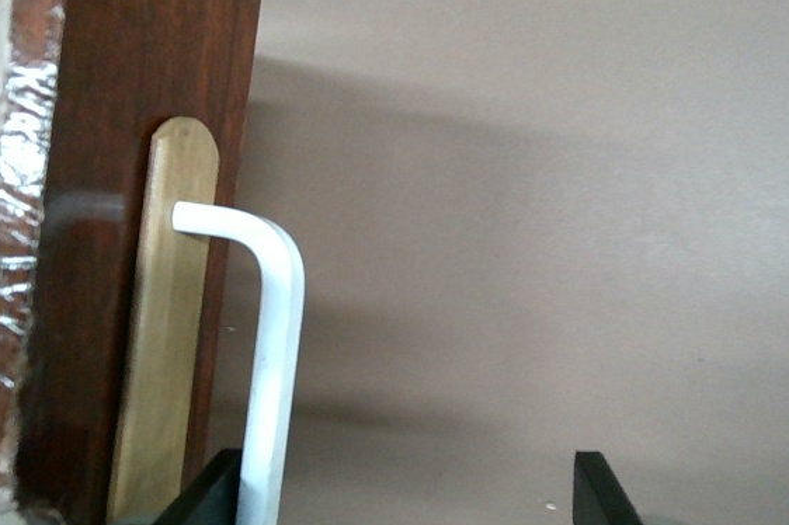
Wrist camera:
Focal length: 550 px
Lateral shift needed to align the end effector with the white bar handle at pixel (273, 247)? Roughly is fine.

Maybe 0.03 metres to the left.

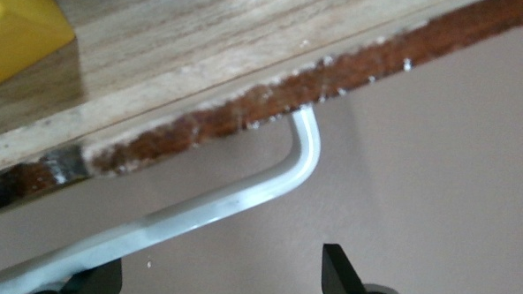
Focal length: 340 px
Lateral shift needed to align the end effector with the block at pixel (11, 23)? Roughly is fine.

Maybe 0.07 metres to the left.

